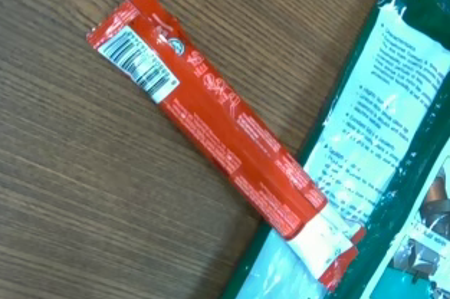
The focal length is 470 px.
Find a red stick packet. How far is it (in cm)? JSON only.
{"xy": [138, 38], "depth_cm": 19.3}
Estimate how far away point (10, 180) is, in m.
0.184
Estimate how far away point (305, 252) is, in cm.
22.0
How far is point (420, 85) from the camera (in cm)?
23.7
